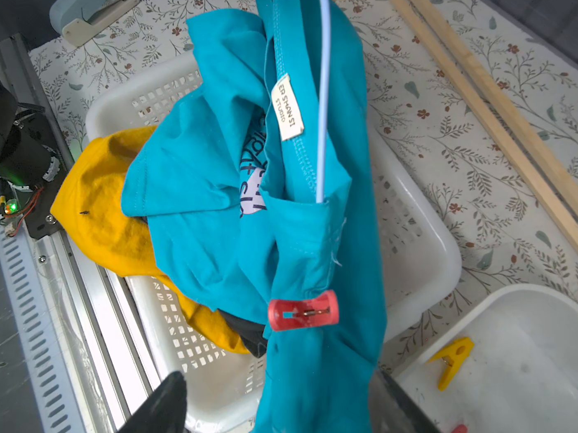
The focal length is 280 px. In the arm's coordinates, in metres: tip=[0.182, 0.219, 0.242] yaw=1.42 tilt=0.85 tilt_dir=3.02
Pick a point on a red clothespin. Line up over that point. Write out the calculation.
Red clothespin: pixel (313, 312)
Where the gripper would land: (286, 375)
Offset right in the image ≈ 0.014 m
Offset up in the image ≈ 0.027 m
Image right, in the arm's axes = (cos(yaw), sin(yaw)) = (cos(1.42), sin(1.42)) = (0.150, 0.989)
Image up, in the arm's axes = (-sin(yaw), cos(yaw)) = (-0.989, 0.150)
Move = offset right · image right + offset up · image up = 0.014 · (0.150, 0.989) + 0.027 · (-0.989, 0.150) = (-0.025, 0.018) m
New position = tip + move = (0.182, 0.219) + (-0.025, 0.018) = (0.157, 0.237) m
Length of the move = √((-0.025)² + 0.018²) = 0.031 m
Lined up before the move (within 0.02 m)? 0.031 ≥ 0.02, so no
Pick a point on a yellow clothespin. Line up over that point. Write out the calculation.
Yellow clothespin: pixel (456, 350)
Where the gripper would land: (286, 375)
Offset right in the image ≈ 0.173 m
Offset up in the image ≈ 0.013 m
Image right, in the arm's axes = (cos(yaw), sin(yaw)) = (cos(1.42), sin(1.42)) = (0.150, 0.989)
Image up, in the arm's axes = (-sin(yaw), cos(yaw)) = (-0.989, 0.150)
Move = offset right · image right + offset up · image up = 0.173 · (0.150, 0.989) + 0.013 · (-0.989, 0.150) = (0.013, 0.173) m
New position = tip + move = (0.182, 0.219) + (0.013, 0.173) = (0.195, 0.392) m
Length of the move = √(0.013² + 0.173²) = 0.173 m
Lined up before the move (within 0.02 m)? 0.173 ≥ 0.02, so no
